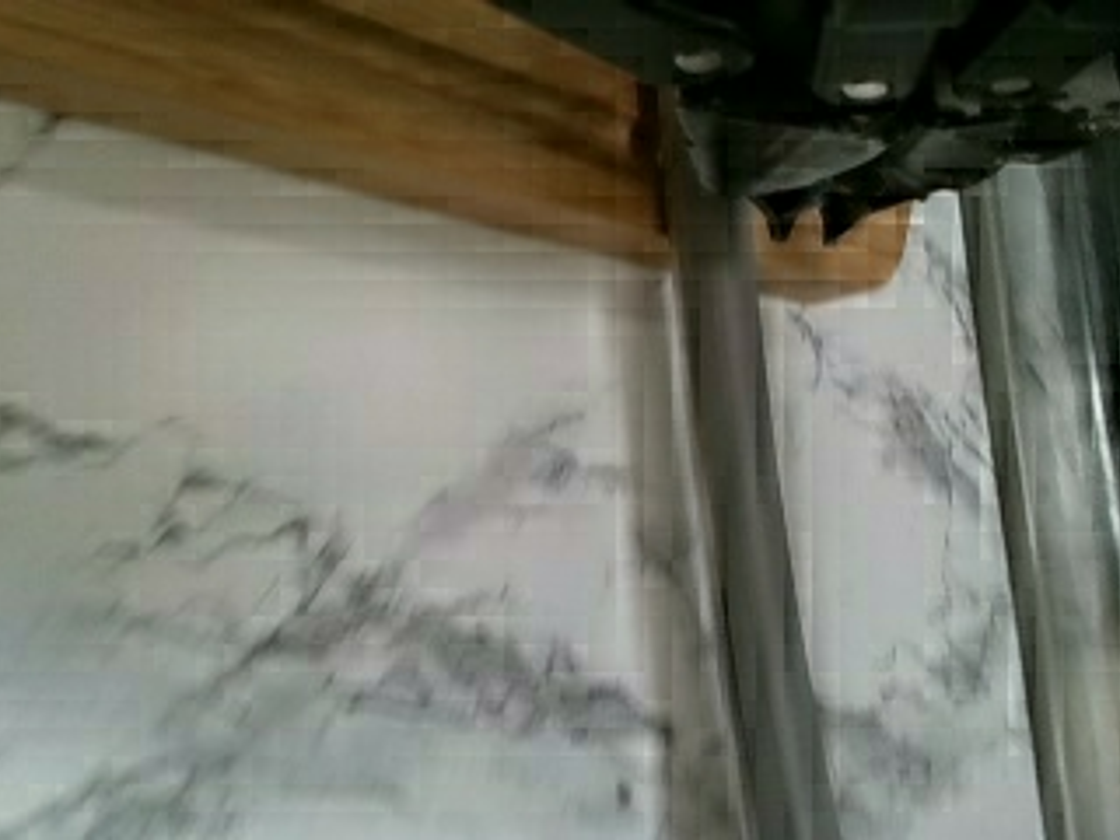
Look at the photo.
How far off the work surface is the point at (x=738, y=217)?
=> 3.6 centimetres.
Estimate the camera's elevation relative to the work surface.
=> 18.6 centimetres.
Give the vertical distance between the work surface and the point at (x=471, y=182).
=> 1.5 centimetres.
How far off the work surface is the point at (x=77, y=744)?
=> 0.0 centimetres.
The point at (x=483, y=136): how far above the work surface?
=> 1.7 centimetres.
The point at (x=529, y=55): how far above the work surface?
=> 1.7 centimetres.
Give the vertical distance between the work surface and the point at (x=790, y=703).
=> 3.9 centimetres.
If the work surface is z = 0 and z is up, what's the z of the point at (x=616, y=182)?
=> 1.8 centimetres.
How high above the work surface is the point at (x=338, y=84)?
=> 1.7 centimetres.
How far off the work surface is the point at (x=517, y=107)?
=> 1.7 centimetres.
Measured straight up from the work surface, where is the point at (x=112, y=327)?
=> 0.0 centimetres.
